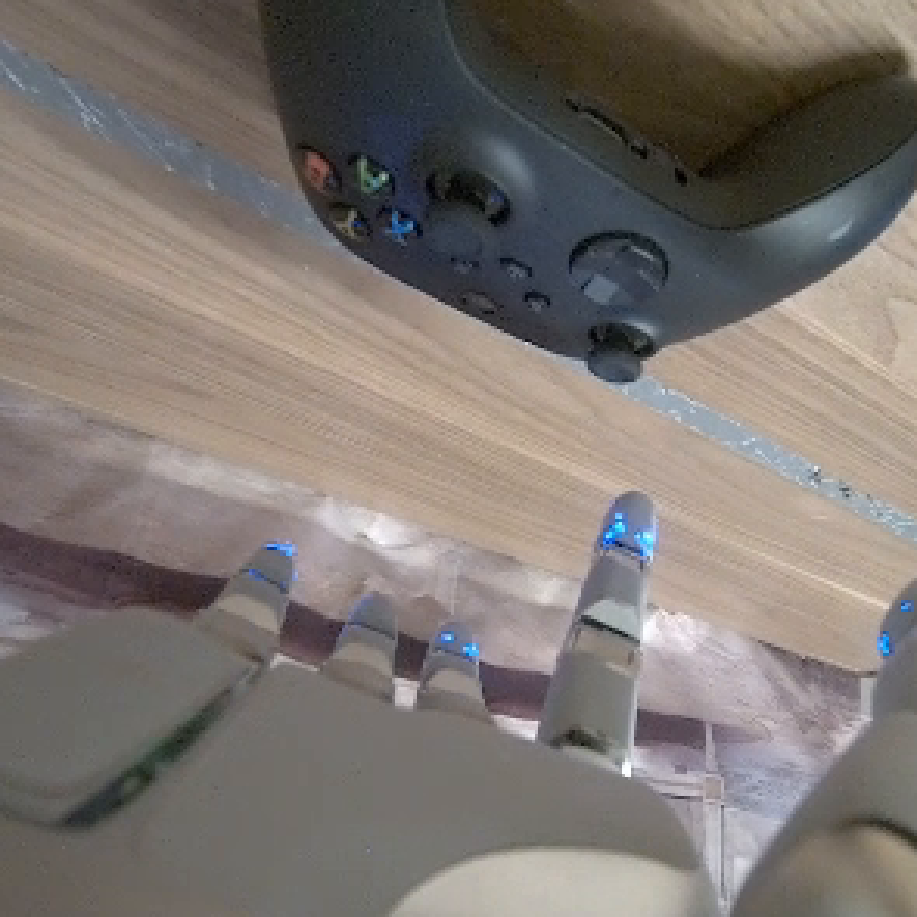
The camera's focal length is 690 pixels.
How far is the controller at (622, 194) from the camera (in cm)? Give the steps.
Physical span ~ 13.6 cm
Opposite edges: (278, 108), (854, 253)
Span in pixels = sqrt((854 - 278)**2 + (253 - 108)**2) = 594 px
Distance = focal length * physical span / span in pixels = 690 * 13.6 / 594 = 15.8 cm
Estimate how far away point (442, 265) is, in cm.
18.0
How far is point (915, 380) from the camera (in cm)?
27.3
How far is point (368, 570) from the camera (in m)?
0.50
